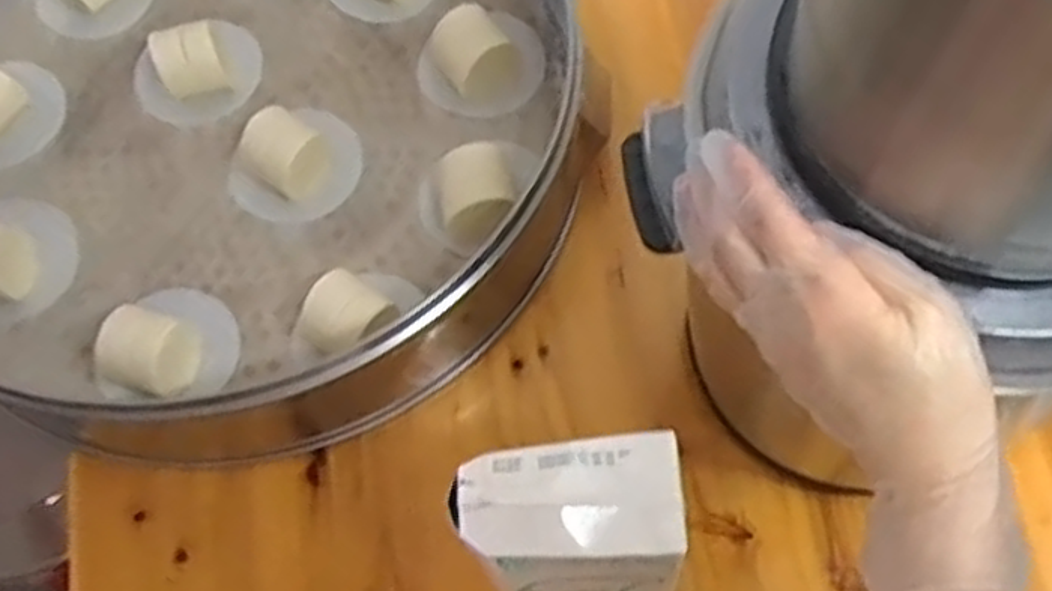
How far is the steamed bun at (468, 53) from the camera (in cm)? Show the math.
Opposite edges: (443, 16), (508, 95)
Real size: about 7.6 cm
Size in the image = sqrt((508 - 443)^2 + (95 - 16)^2) = 102 px
Focal length: about 1000 px
Distance from the camera = focal length * real size / size in the image = 1000 * 7.6 / 102 = 74.5 cm
